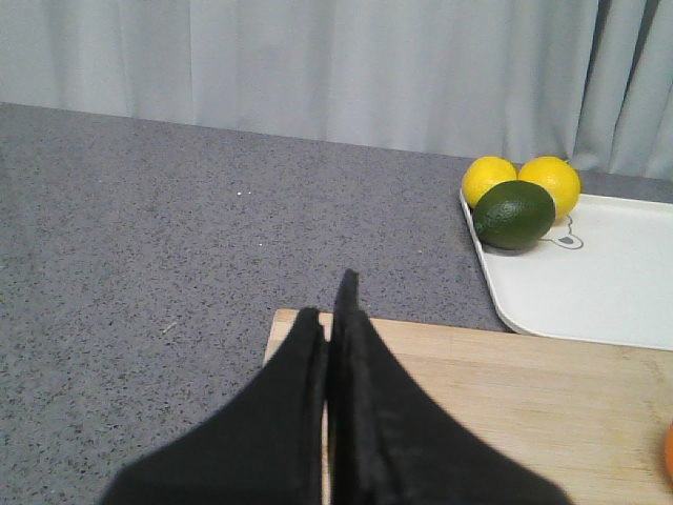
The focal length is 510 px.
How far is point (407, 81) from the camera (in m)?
0.67
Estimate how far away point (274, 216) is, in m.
0.54
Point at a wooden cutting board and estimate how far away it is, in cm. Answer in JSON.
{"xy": [580, 410], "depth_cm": 33.6}
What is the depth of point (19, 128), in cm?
65.9
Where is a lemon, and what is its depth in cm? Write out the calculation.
Pixel: (550, 173)
Edges: (533, 160), (575, 204)
Apparent size = sqrt((575 - 533)^2 + (204 - 160)^2) = 61 px
Physical size: about 6.6 cm
Distance from the camera = focal length * physical size / apparent size = 510 * 6.6 / 61 = 55.2 cm
